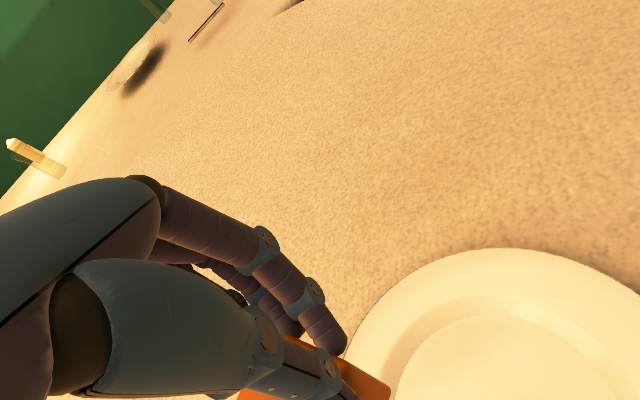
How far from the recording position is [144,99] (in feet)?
4.466

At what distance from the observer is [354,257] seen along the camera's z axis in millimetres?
509

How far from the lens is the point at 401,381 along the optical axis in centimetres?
39.4

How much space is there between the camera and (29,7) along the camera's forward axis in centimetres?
222.0

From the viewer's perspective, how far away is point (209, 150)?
892 millimetres

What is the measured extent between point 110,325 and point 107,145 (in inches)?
57.53

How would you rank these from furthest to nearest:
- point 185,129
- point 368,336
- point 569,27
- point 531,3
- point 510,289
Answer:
point 185,129 → point 531,3 → point 569,27 → point 368,336 → point 510,289

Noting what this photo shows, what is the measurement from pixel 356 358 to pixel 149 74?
137.9 centimetres

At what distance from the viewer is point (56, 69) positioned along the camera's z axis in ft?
7.866

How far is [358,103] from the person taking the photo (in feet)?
2.145

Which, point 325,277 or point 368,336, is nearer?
point 368,336

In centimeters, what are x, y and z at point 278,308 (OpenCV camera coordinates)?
(-2.0, 5.2, 19.7)

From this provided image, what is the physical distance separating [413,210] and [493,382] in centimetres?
20.4

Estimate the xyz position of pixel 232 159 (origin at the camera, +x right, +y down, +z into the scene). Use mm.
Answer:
(-173, -80, 812)

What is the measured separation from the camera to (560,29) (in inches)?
19.17

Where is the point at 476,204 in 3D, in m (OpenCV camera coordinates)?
(0.169, 0.005, 0.443)

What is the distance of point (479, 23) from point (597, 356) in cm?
45.2

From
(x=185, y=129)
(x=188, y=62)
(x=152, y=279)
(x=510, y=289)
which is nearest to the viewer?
(x=152, y=279)

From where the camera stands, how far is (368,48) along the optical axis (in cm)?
71.1

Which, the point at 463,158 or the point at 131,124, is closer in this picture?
the point at 463,158

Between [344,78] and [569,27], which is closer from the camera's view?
[569,27]

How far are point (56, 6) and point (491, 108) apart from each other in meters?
2.565

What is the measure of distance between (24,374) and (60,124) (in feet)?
9.880
